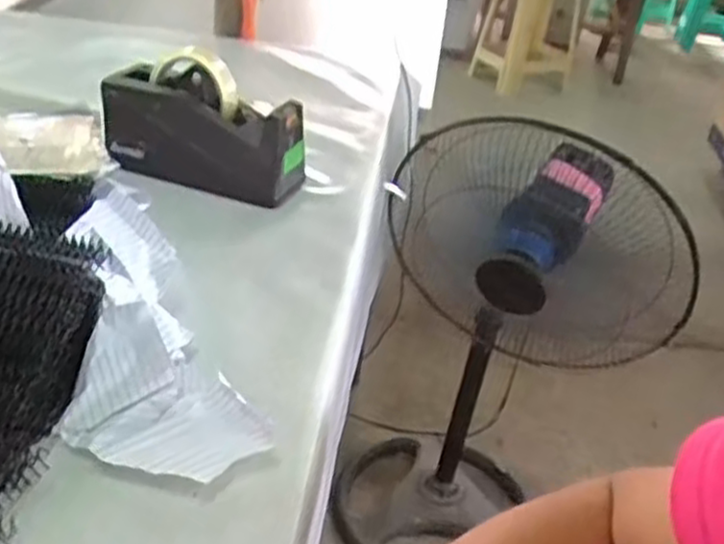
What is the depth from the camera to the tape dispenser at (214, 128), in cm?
77.4
